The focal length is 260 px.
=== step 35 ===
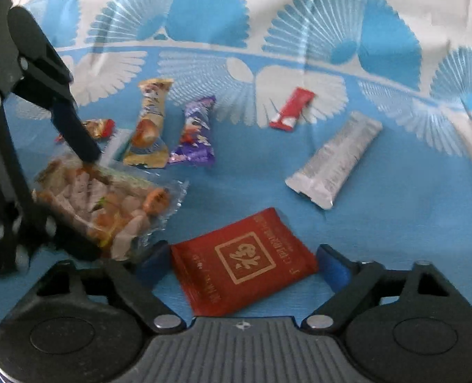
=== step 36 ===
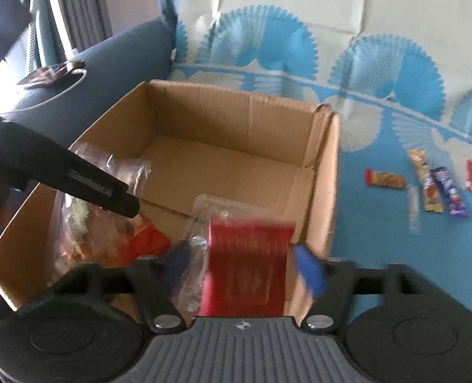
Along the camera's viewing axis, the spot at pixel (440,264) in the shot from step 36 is 26.8 cm out.
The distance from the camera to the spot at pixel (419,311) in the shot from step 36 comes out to 5.1 cm.
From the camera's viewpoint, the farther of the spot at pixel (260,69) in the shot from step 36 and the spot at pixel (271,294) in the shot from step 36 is the spot at pixel (260,69) in the shot from step 36.
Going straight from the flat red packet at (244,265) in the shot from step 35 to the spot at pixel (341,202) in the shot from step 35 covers 9.2 cm.
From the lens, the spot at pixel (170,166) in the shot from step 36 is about 36.8 cm away.
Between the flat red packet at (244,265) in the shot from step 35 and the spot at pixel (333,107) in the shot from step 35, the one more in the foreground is the flat red packet at (244,265) in the shot from step 35.
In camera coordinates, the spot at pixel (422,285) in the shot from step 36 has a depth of 6.5 cm.
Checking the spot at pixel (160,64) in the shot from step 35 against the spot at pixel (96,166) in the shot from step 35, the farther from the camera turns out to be the spot at pixel (160,64) in the shot from step 35.
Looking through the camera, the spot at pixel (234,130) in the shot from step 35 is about 24.4 cm away.
